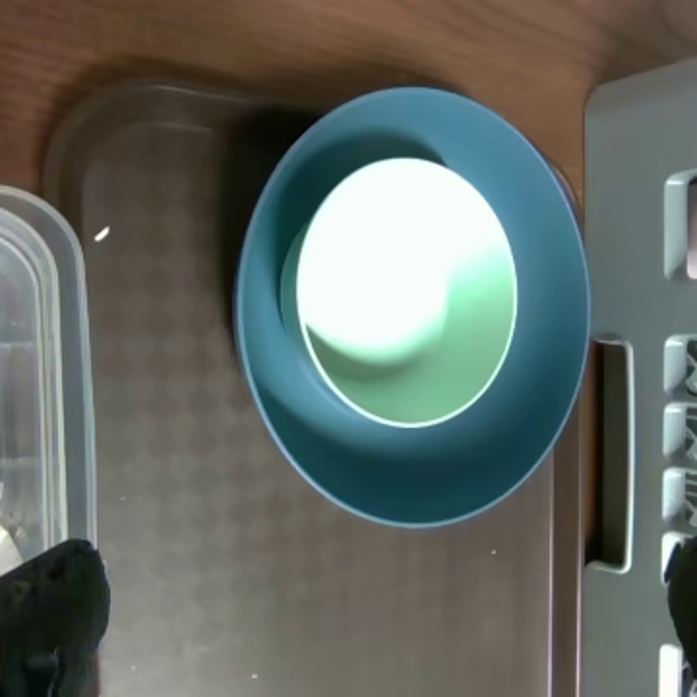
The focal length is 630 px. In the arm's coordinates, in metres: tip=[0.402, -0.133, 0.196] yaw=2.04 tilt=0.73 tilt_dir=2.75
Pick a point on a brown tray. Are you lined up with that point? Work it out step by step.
Brown tray: at (283, 599)
Going straight down, the gripper lands at: (112, 425)
Offset right in the image ~ 0.079 m
Offset up in the image ~ -0.090 m
Image right, in the arm's axes = (cos(yaw), sin(yaw)) = (cos(2.04), sin(2.04)) = (-0.452, 0.892)
Image up, in the arm's axes = (-sin(yaw), cos(yaw)) = (-0.892, -0.452)
Move = offset right * image right + offset up * image up = 0.079 * (-0.452, 0.892) + (-0.090) * (-0.892, -0.452) = (0.045, 0.111) m
Goal = tip + move = (0.402, -0.133) + (0.045, 0.111) = (0.447, -0.022) m
Length of the move = sqrt(0.045**2 + 0.111**2) = 0.120 m
Lined up (within 0.02 m)? 0.120 >= 0.02, so no
